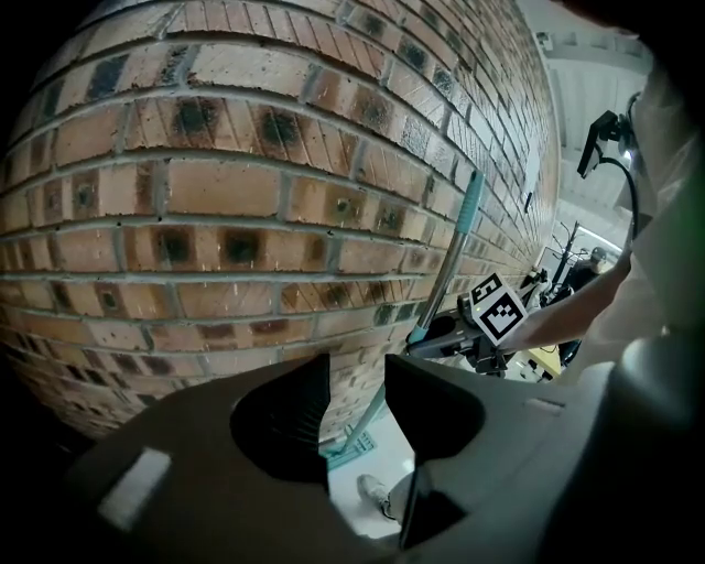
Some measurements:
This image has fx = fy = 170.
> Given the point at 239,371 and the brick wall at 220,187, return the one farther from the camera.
The point at 239,371, I'd say.
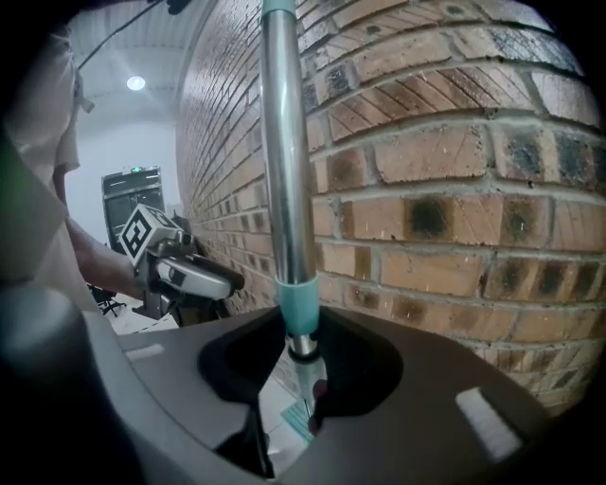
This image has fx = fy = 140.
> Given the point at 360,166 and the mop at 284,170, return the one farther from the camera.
The point at 360,166, I'd say.
